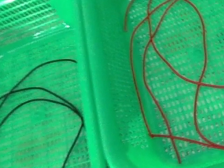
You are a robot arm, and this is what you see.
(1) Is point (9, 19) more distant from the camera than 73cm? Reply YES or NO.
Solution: NO
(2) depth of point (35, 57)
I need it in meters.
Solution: Estimated at 0.500m.
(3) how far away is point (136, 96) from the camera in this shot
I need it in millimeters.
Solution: 379mm or so.
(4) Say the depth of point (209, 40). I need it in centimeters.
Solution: Estimated at 38.5cm.
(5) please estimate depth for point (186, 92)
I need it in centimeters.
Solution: About 36.7cm from the camera.
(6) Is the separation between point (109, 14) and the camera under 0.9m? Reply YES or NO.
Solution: YES
